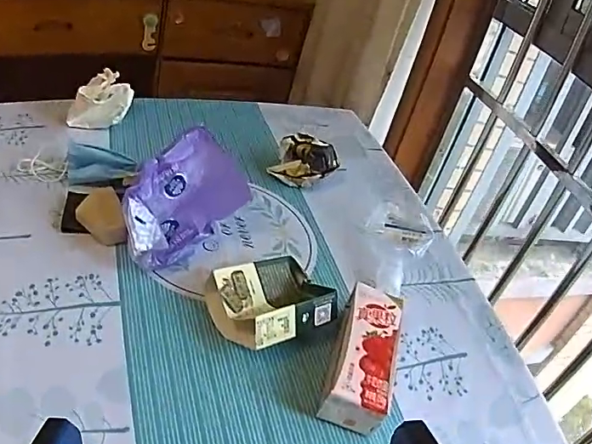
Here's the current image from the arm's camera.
Prompt: Work out which of the wooden dresser located at (25,24) and the purple bag is closer to the camera.
Response: the purple bag

Prompt: Looking at the picture, what's the actual width of the purple bag in millimetres?
Response: 93 millimetres

